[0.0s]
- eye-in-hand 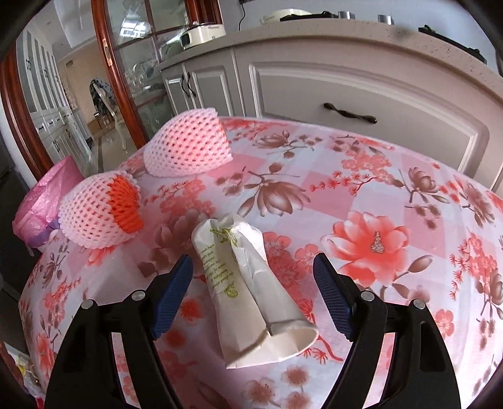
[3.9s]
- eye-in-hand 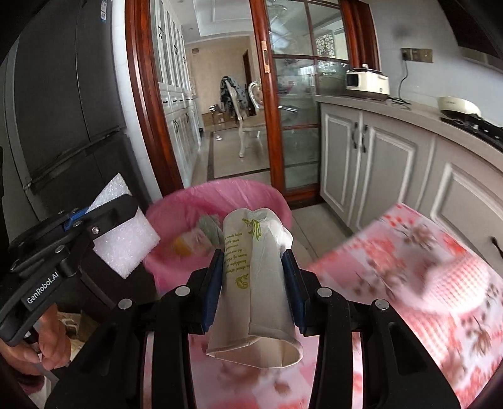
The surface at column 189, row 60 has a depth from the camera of 376.5 cm.
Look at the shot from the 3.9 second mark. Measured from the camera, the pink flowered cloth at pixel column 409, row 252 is 25.0 cm away.
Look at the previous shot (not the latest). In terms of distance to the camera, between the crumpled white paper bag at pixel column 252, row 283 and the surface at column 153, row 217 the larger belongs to the surface at column 153, row 217.
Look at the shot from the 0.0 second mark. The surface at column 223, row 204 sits 19.5 cm from the camera.
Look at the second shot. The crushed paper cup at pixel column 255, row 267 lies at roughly 8.8 cm from the camera.
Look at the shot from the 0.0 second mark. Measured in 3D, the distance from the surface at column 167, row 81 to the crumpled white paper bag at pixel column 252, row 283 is 123.0 cm.
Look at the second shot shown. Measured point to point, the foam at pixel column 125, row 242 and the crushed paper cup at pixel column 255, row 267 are 11.3 cm apart.
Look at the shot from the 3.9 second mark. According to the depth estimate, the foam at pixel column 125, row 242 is 13.2 cm from the camera.
